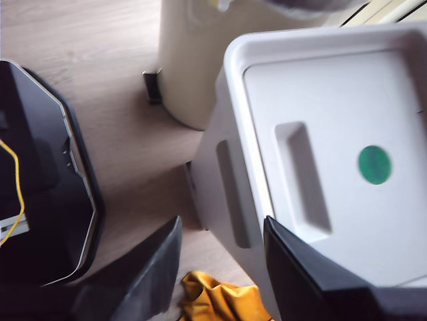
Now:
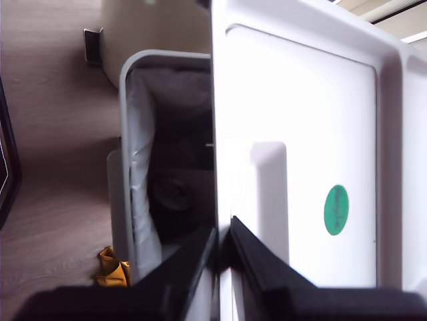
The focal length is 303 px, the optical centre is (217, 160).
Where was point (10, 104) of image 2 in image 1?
[88, 149]
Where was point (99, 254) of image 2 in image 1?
[182, 280]
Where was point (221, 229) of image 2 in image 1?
moved
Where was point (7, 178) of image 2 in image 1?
[93, 214]
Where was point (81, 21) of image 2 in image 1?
[138, 66]
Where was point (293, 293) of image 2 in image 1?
on the gripper
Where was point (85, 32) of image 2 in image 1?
[143, 75]
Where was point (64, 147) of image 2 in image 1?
[138, 180]
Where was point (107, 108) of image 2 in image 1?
[170, 138]
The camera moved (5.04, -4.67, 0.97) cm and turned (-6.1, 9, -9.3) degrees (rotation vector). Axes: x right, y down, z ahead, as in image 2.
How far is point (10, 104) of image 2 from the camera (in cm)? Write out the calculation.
Same point in image 1: (88, 149)
Lens distortion: small
Without the rotation = (88, 149) rotated by (6.1, -9, 9.3) degrees = (32, 87)
Disparity in x = 32 − 10 = 22 px
Pixels from centre = 32 − 217 = -185 px
Depth = (focal length × move right − pixels from centre × move ahead) ÷ disparity = (303 × 5.04 − (-185) × 0.97) ÷ 22 = (1527.12 − (-179.45)) ÷ 22 = 1706.57 ÷ 22 = 77.6 cm
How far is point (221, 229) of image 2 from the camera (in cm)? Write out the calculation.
Same point in image 1: it moved, so can't triangulate
Depth by eye ≈ 11.9 cm
